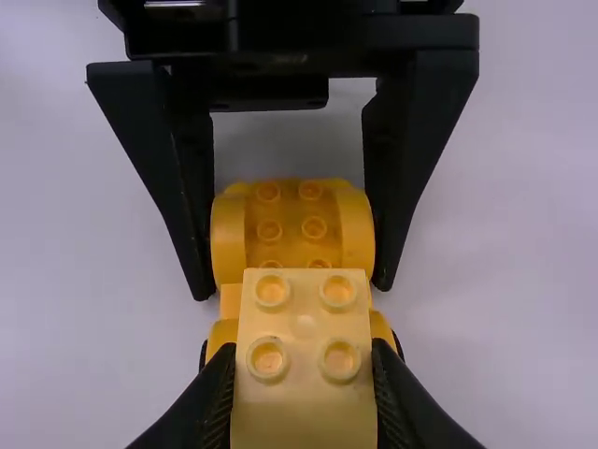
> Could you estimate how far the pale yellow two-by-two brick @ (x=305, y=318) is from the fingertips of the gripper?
1.4 centimetres
